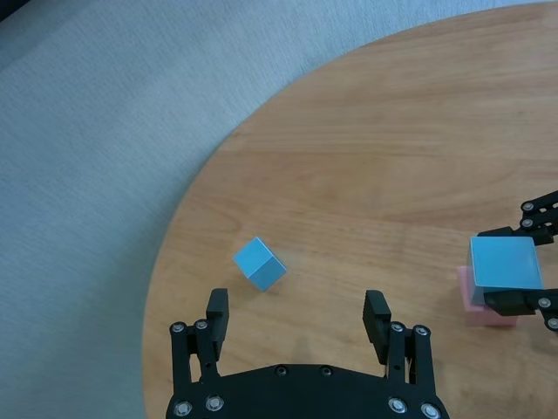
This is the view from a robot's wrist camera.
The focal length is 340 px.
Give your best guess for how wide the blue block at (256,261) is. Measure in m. The blue block at (256,261) is approximately 0.03 meters in width.
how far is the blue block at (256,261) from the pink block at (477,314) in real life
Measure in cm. Going straight from the pink block at (477,314) to the blue block at (256,261) covers 17 centimeters.
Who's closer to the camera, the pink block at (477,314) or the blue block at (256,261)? Of the pink block at (477,314) and the blue block at (256,261), the lower depth value goes to the pink block.
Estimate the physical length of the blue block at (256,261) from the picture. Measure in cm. The span of the blue block at (256,261) along its longest direction is 4 centimeters.
